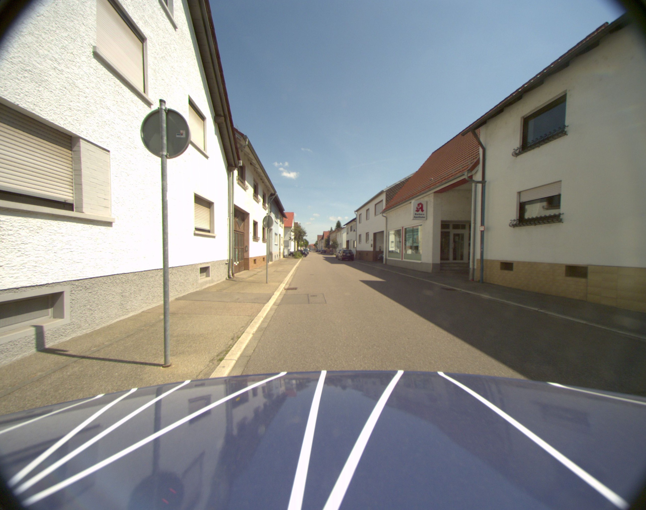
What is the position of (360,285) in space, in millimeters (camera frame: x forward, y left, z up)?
(10421, -1648, -1272)

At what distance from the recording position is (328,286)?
10346 mm

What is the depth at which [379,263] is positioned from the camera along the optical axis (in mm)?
24584

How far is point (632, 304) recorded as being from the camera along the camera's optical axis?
5.45 m

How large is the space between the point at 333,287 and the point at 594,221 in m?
8.15

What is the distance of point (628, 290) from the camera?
5.52m

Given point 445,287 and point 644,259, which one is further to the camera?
point 445,287

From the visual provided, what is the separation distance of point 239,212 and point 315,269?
740 centimetres

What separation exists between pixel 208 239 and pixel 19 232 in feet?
17.7

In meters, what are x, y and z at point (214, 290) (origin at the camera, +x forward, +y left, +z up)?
(8.39, 4.04, -1.22)

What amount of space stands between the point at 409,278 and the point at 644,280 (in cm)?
868

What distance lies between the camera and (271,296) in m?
7.91

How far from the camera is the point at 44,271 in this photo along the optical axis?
3178mm

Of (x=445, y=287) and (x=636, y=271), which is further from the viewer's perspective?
(x=445, y=287)

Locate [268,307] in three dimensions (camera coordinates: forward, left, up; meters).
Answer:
(6.55, 1.61, -1.43)

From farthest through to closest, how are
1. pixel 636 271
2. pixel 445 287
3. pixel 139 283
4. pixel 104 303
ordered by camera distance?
1. pixel 445 287
2. pixel 636 271
3. pixel 139 283
4. pixel 104 303

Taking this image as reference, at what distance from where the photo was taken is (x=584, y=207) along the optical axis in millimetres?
6408

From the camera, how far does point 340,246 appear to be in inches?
2464

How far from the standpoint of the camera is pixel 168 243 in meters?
6.02

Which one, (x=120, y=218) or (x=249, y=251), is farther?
(x=249, y=251)

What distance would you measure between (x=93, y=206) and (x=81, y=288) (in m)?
1.40

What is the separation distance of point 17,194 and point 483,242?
12794 mm

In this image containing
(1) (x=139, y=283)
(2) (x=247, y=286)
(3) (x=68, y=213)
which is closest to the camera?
(3) (x=68, y=213)
